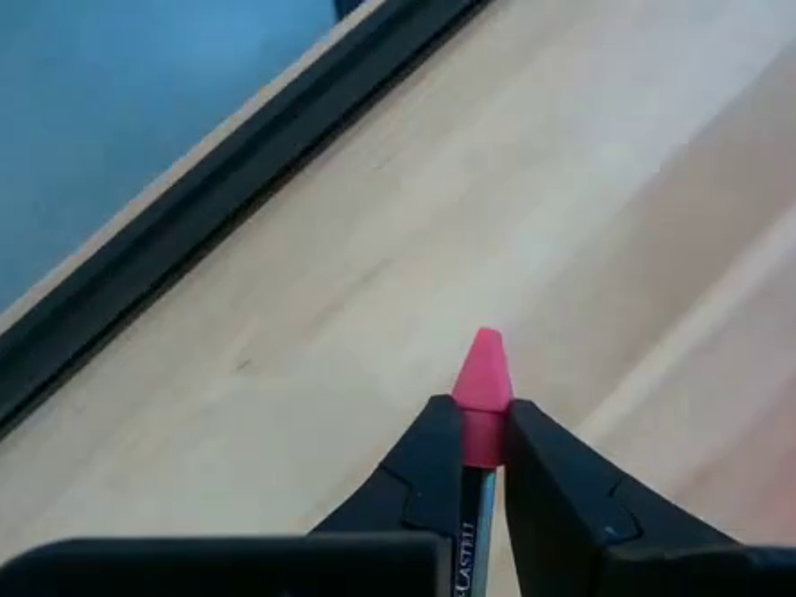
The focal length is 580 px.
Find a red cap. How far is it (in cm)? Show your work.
Pixel: (484, 391)
Opposite edges: (454, 398), (511, 398)
Span in pixels = 511 − 454 = 57 px
Real span ≈ 1.0 cm
Depth = focal length × real span ÷ span in pixels = 580 × 1.0 ÷ 57 = 10.2 cm
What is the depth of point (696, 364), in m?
0.220
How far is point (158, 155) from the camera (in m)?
0.230
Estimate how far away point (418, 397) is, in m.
0.216
